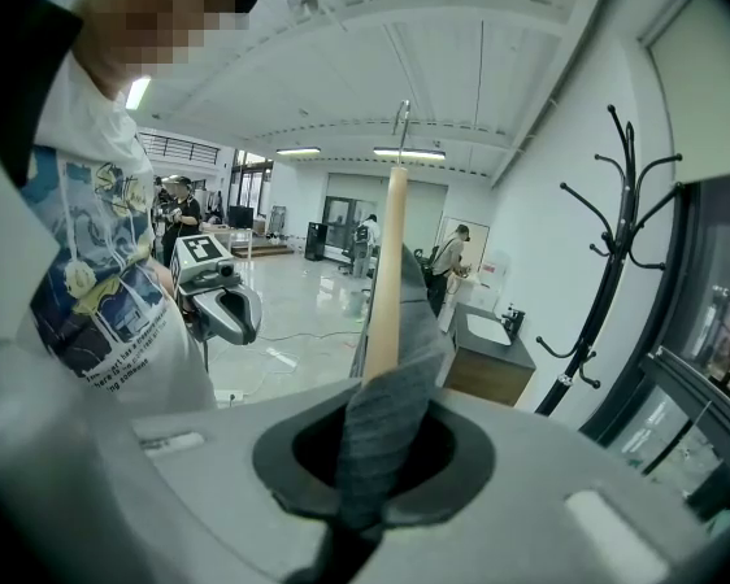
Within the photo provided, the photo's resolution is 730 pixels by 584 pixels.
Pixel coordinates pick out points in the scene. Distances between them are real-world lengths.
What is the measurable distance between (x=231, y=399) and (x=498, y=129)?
3.96 meters

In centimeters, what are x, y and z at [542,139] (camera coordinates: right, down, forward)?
(178.1, -153.5, 118.0)

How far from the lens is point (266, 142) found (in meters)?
3.55

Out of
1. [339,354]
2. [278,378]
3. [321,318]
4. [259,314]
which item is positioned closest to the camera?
[259,314]

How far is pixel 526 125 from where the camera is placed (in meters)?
1.23

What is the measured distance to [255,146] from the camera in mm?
3580

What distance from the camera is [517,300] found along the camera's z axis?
1.39 m

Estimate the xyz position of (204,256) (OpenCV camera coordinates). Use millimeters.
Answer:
(-254, -52, 262)

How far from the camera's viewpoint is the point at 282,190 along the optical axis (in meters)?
4.96

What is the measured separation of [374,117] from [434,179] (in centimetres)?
194.4

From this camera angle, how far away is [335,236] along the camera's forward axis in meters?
4.86

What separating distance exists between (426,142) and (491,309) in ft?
9.22

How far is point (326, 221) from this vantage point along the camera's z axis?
15.856ft

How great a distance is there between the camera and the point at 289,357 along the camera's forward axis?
169.9 centimetres

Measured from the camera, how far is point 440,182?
11.865ft

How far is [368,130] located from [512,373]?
360.7 cm

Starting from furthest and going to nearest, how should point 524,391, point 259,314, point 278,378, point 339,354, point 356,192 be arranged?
point 356,192
point 339,354
point 278,378
point 524,391
point 259,314

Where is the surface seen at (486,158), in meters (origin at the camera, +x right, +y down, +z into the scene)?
(2.087, -2.304, 2.583)

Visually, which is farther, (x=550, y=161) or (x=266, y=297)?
(x=266, y=297)

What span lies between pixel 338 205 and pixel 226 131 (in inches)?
124.53

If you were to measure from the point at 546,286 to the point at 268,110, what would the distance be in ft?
13.88

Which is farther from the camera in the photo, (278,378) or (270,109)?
(270,109)

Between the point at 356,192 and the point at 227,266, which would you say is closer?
the point at 227,266
